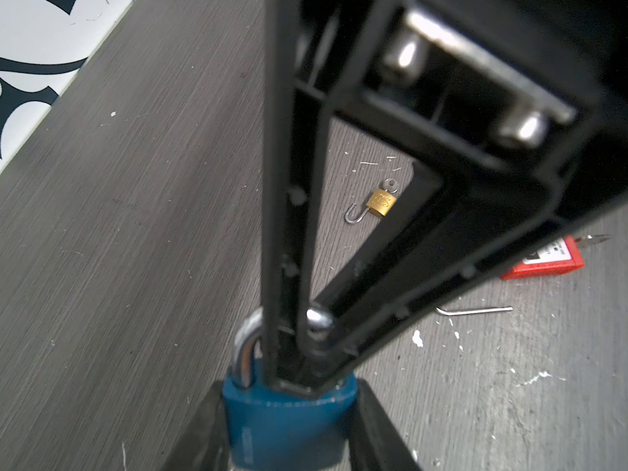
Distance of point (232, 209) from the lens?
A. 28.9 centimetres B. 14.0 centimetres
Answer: A. 28.9 centimetres
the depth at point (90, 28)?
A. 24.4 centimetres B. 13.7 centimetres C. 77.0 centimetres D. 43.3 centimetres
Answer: D. 43.3 centimetres
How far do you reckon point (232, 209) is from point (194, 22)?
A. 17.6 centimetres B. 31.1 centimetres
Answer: B. 31.1 centimetres
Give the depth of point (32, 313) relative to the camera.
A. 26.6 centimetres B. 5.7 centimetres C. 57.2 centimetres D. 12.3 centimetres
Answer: A. 26.6 centimetres
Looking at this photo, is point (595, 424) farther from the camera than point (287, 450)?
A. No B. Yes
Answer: B. Yes
